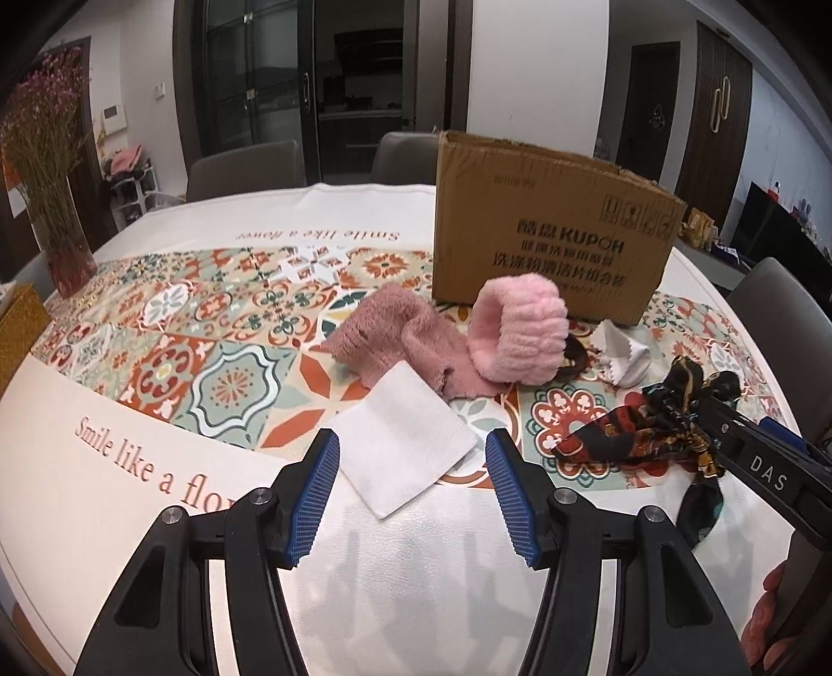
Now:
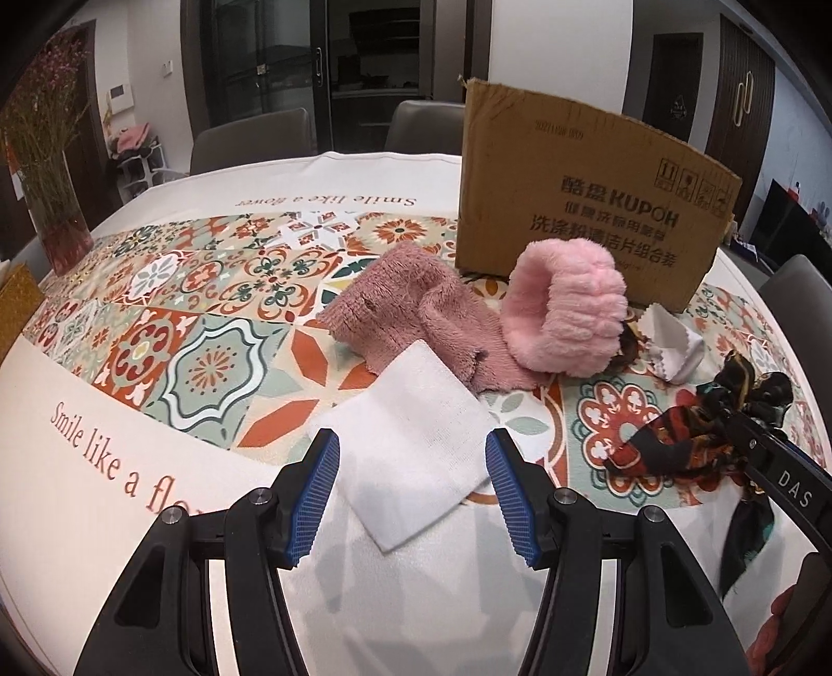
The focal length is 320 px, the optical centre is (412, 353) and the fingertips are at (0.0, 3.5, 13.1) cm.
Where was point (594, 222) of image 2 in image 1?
[547, 255]
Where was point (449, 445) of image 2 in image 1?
[427, 441]
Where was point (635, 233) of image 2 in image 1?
[584, 261]
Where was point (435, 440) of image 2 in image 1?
[416, 437]
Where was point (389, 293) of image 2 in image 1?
[378, 324]
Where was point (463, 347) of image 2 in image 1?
[434, 365]
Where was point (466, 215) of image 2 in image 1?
[439, 255]
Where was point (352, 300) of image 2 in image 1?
[349, 331]
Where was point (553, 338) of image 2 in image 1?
[505, 356]
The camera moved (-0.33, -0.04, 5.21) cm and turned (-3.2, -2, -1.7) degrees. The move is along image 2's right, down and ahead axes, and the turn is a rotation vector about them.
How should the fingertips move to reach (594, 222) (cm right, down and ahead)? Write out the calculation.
Same point in image 1: (547, 255)
Lens distortion: too large to triangulate
Depth by eye ≈ 19.1 cm
Right of the camera ≈ 13.2 cm
Down from the camera ≈ -9.6 cm
Offset = (right, down, depth) − fingertips = (13.2, -9.6, 19.1) − (0.0, 3.5, 13.1) = (13.2, -13.1, 6.0) cm
Between the fingers? no
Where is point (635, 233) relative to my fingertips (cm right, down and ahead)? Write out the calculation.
Same point in image 1: (584, 261)
Lens distortion: too large to triangulate
Depth by eye ≈ 18.7 cm
Right of the camera ≈ 16.9 cm
Down from the camera ≈ -9.2 cm
Offset = (right, down, depth) − fingertips = (16.9, -9.2, 18.7) − (0.0, 3.5, 13.1) = (16.9, -12.7, 5.6) cm
Between the fingers? no
